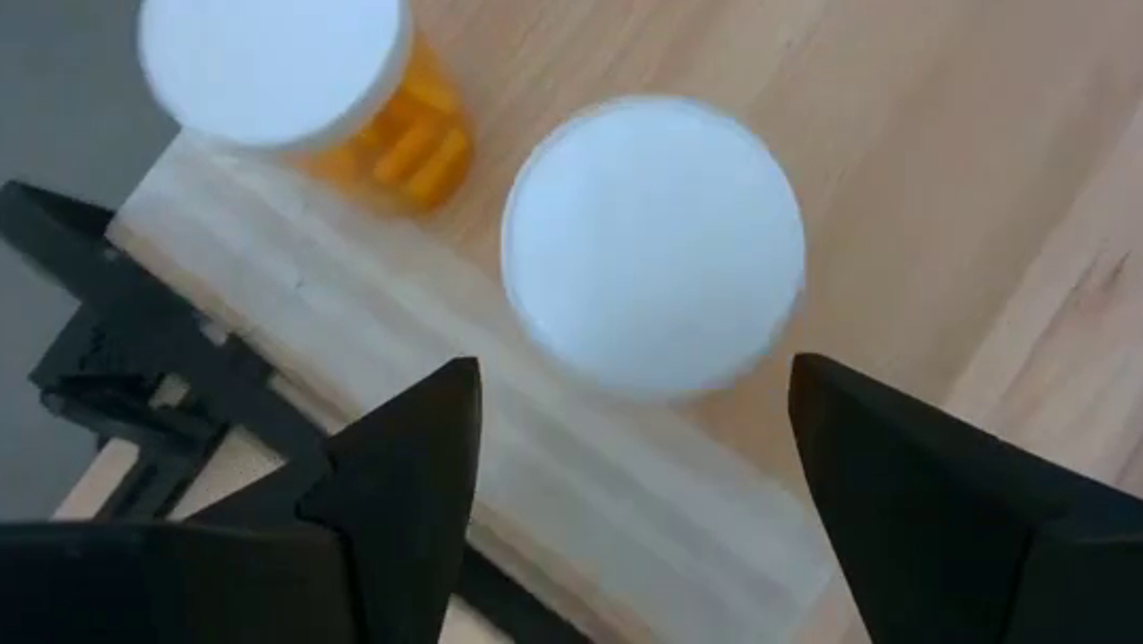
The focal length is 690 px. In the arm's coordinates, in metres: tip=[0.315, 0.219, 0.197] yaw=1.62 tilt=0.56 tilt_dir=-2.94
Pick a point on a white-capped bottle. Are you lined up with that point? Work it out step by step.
White-capped bottle: pixel (655, 243)
Where the gripper would land: (635, 388)
Error right in the image ≈ 0.003 m
Error up in the image ≈ 0.021 m
Image right, in the arm's axes = (cos(yaw), sin(yaw)) = (cos(1.62), sin(1.62)) = (-0.049, 0.999)
Image up, in the arm's axes = (-sin(yaw), cos(yaw)) = (-0.999, -0.049)
Move = error right × image right + error up × image up = 0.003 × (-0.049, 0.999) + 0.021 × (-0.999, -0.049) = (-0.021, 0.002) m
New position = tip + move = (0.315, 0.219) + (-0.021, 0.002) = (0.294, 0.221) m
Distance to move = √((-0.021)² + 0.002²) = 0.021 m
Lined up (within 0.02 m)? 0.021 ≥ 0.02, so no
